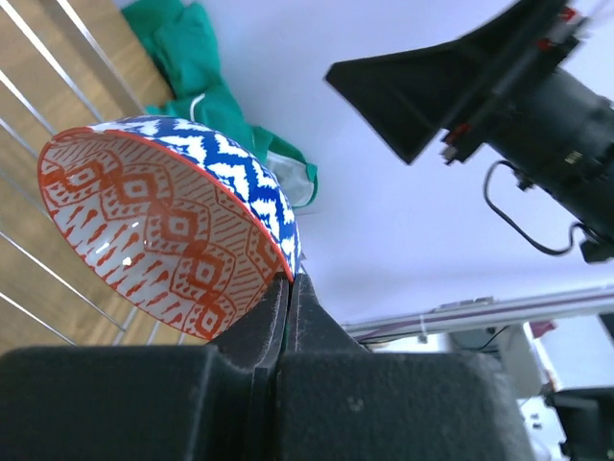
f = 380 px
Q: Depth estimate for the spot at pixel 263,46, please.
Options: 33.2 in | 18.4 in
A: 18.4 in
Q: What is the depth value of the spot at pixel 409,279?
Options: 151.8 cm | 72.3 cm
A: 72.3 cm
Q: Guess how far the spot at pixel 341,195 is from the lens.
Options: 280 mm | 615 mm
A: 615 mm
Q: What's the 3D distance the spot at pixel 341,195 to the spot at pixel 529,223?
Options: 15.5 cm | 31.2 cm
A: 31.2 cm
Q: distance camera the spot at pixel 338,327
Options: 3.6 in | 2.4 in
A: 3.6 in
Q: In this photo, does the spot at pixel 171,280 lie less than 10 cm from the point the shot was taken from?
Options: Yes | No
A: No
